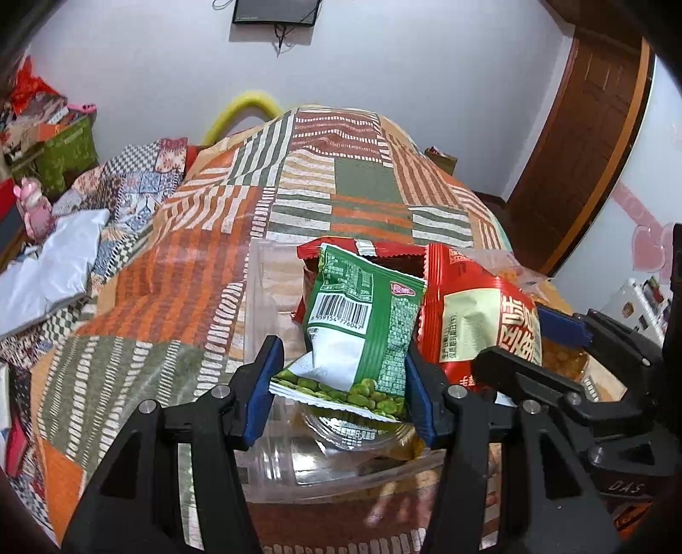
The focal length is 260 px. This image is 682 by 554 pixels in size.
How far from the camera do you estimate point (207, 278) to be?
0.233 metres

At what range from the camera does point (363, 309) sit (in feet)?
0.337

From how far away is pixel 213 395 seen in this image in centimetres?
6.8

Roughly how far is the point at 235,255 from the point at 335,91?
1.307 meters

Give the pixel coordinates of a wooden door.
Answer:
(584,145)

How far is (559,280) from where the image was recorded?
3.404 ft

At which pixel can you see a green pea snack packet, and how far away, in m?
(362, 333), 0.095 m

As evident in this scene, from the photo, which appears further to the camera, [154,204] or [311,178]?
[154,204]

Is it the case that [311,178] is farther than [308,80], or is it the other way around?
[308,80]

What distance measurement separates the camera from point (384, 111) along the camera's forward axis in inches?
50.89

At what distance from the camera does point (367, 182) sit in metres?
0.400

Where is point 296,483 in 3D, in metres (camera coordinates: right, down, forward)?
(-0.028, 0.127, 0.121)

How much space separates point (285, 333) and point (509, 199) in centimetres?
239.4

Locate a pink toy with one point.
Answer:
[36, 209]

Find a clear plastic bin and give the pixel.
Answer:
(260, 307)

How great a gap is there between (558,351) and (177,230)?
0.380 meters

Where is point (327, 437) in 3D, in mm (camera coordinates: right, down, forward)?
(-6, 63, 88)

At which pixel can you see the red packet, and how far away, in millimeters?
[478,324], 101 millimeters

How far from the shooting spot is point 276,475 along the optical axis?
0.401ft

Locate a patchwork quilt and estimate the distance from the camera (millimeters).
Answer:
(179, 273), 239 millimeters

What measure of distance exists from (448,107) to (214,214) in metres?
1.653

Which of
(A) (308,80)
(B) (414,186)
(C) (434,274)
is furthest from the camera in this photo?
(A) (308,80)

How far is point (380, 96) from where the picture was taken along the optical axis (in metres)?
1.208
